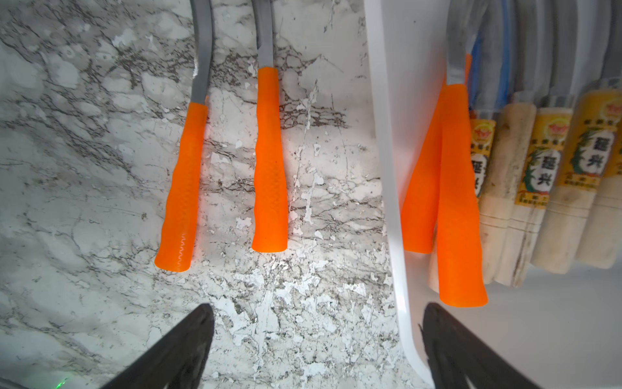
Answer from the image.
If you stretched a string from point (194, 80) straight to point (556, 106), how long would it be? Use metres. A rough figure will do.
About 0.28 m
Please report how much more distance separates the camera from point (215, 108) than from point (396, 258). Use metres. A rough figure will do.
About 0.07 m
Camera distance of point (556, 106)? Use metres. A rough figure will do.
About 0.15 m
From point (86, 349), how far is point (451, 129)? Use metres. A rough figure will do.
About 0.43 m
